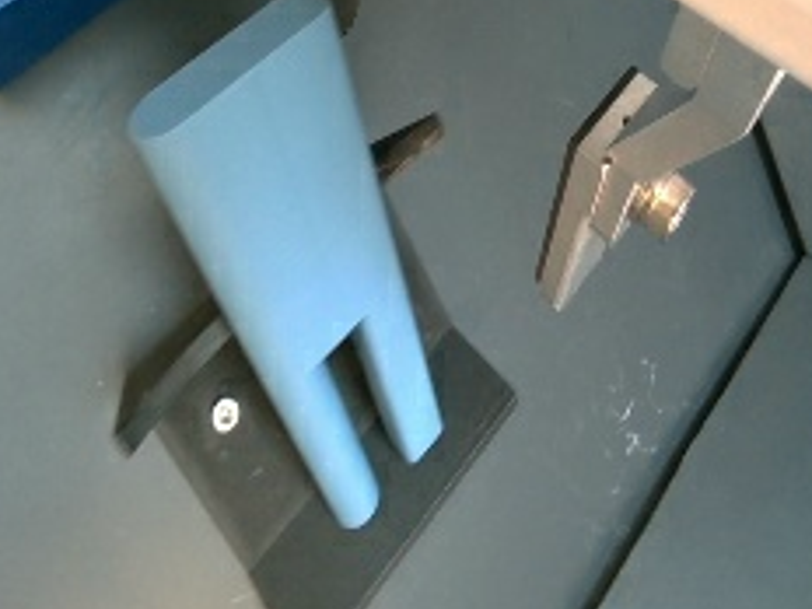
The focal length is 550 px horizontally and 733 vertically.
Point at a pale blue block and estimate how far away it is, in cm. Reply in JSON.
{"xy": [257, 148], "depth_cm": 13.3}
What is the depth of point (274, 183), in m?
0.14
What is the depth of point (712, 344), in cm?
35.3
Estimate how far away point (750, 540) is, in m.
0.30
